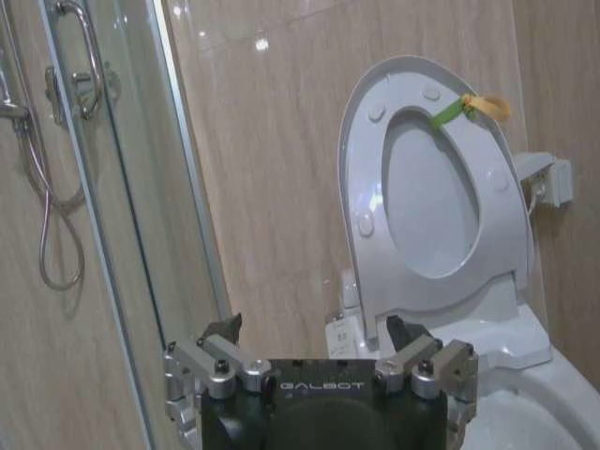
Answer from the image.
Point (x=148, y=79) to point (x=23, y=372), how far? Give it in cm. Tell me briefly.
About 88.5 centimetres.
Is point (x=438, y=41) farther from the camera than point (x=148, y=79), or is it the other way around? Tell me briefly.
Looks like point (x=438, y=41).
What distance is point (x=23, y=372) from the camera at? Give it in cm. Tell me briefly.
It's 104.1 centimetres away.
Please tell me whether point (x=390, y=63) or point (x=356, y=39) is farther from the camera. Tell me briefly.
Looks like point (x=356, y=39).
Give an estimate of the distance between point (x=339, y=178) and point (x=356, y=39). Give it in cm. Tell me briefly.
Straight line: 45.8 centimetres.
